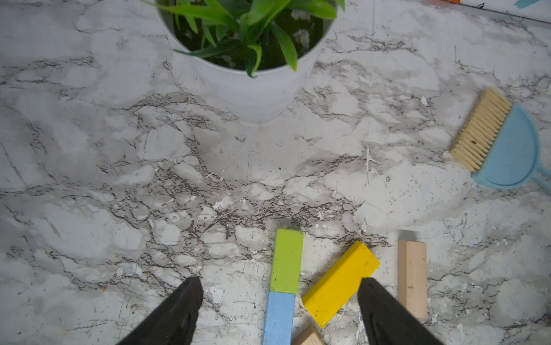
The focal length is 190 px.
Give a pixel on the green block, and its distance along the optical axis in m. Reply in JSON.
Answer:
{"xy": [287, 261], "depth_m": 0.207}

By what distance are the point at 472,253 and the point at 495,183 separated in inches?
3.55

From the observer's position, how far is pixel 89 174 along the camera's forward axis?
0.713 ft

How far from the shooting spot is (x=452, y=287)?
23.2 centimetres

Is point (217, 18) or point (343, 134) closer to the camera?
point (217, 18)

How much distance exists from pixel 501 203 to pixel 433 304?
0.154 m

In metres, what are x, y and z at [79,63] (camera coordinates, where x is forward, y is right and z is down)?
(0.234, -0.241, -0.128)

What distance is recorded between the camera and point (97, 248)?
0.208 m

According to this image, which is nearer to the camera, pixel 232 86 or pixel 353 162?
pixel 232 86

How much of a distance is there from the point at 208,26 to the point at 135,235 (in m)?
0.211

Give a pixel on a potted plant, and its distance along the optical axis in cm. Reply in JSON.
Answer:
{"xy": [253, 89], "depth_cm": 14.1}

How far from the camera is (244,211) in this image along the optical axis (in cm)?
22.5

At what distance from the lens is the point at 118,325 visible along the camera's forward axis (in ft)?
0.657

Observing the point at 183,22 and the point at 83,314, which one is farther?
the point at 83,314

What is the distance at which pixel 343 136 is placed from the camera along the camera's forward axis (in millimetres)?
247

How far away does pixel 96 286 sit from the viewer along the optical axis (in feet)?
0.667

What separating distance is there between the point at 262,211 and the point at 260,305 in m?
0.096

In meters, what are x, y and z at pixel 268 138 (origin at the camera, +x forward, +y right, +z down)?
(0.239, -0.012, -0.043)

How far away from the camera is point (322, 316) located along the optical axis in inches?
7.97
